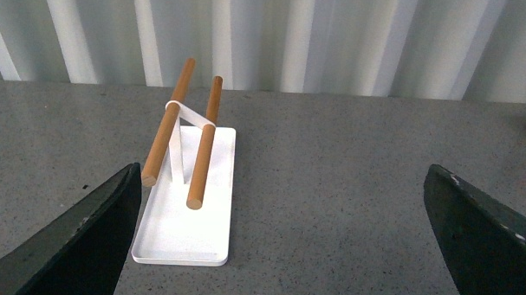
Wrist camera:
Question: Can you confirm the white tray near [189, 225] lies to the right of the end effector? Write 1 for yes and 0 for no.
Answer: 0

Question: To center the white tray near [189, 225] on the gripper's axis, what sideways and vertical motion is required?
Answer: left 8.1 centimeters, down 27.2 centimeters

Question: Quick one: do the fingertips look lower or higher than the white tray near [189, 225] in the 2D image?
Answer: higher

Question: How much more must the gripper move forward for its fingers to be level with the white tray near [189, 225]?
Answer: 21.7 centimeters

